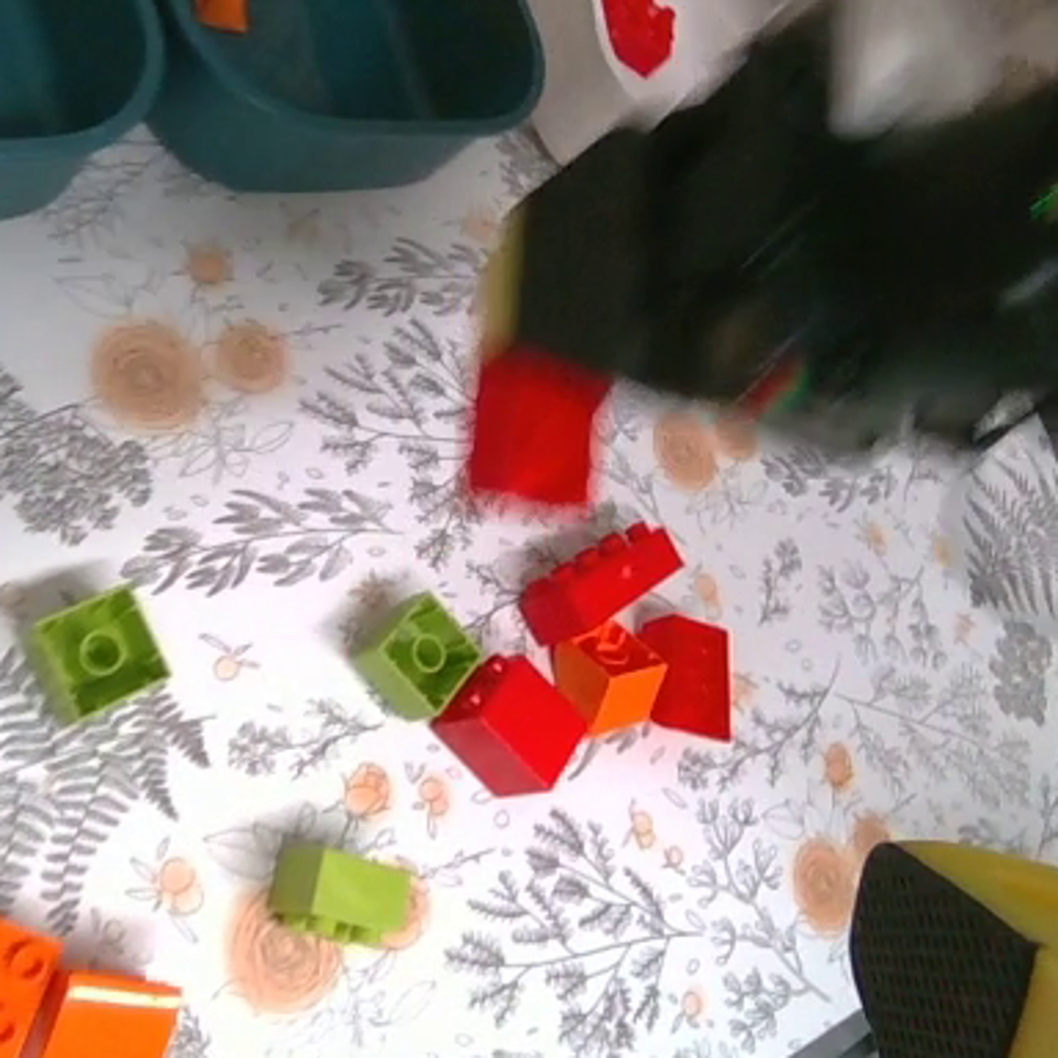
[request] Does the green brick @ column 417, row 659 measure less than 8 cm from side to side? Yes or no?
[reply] yes
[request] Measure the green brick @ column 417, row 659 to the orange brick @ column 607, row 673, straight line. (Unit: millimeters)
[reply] 85 mm
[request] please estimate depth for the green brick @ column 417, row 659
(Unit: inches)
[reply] 14.5 in
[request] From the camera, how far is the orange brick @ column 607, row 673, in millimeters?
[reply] 409 mm
